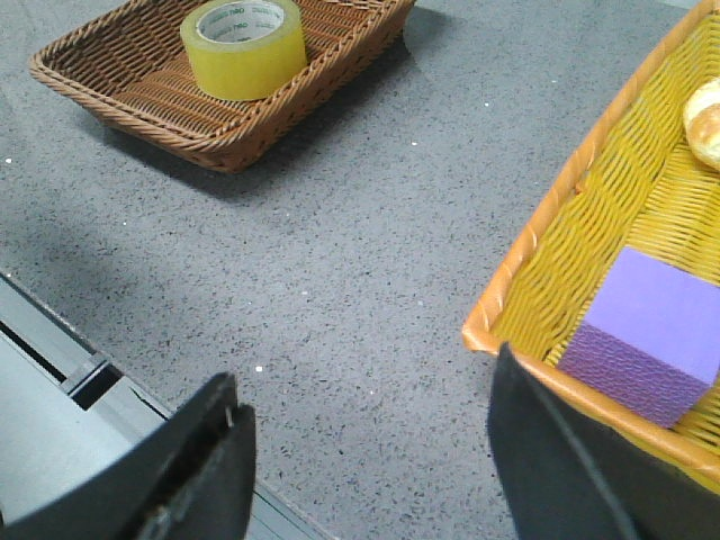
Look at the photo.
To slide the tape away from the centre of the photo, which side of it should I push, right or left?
right
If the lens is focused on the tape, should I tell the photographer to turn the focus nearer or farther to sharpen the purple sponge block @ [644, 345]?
nearer
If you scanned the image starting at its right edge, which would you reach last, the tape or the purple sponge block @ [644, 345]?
the tape
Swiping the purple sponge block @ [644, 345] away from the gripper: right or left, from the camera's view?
right
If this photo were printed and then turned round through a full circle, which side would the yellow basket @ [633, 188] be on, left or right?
right
